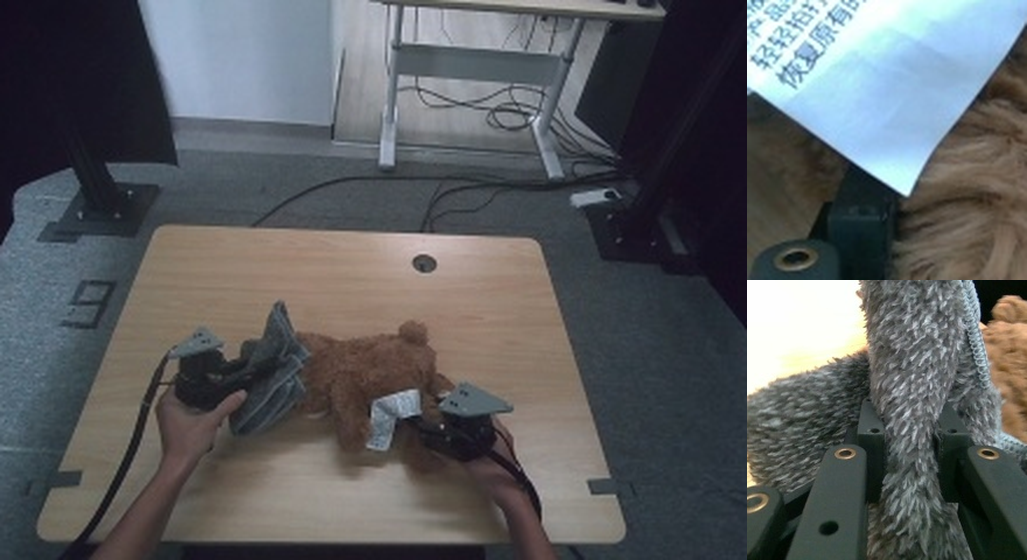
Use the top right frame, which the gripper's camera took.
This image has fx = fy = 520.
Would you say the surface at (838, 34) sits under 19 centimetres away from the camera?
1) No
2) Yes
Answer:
2
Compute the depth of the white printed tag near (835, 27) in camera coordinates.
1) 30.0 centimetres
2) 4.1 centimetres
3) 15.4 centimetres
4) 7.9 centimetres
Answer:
4
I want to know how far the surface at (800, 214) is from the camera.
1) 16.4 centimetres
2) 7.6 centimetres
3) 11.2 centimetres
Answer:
1
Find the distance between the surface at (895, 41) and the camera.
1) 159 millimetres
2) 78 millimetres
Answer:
2
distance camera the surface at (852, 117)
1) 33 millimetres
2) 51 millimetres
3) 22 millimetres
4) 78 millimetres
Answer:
4
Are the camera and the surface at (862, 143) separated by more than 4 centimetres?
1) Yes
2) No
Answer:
1
